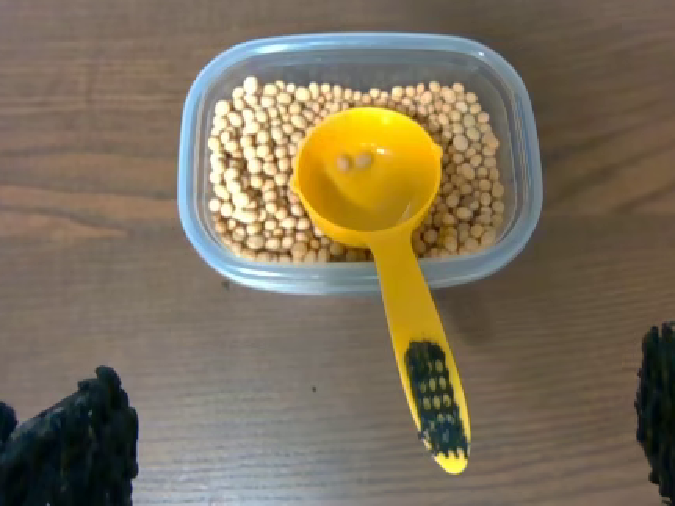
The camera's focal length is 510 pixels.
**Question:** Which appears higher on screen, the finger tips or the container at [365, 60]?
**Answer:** The container at [365, 60]

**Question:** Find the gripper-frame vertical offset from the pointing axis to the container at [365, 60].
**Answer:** Up by 3.9 cm

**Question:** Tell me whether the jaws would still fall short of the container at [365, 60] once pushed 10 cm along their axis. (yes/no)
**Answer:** Yes

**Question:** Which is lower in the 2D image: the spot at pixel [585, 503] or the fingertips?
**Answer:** The spot at pixel [585, 503]

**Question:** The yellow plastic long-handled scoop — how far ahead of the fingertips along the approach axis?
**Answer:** Approximately 16.7 cm

